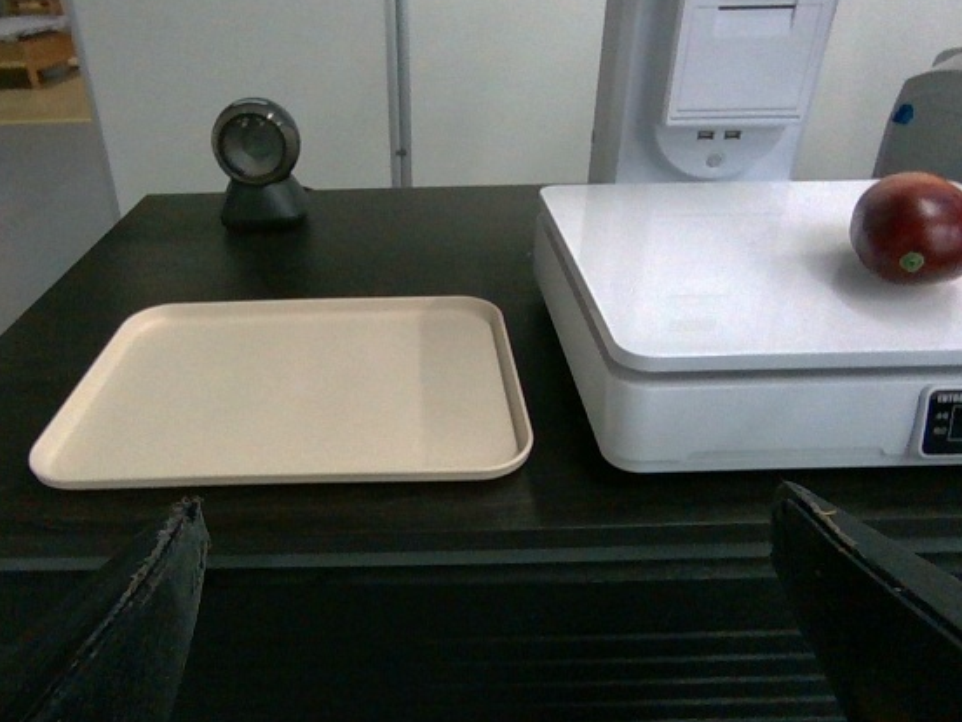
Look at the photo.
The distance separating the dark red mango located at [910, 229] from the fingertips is forty centimetres.
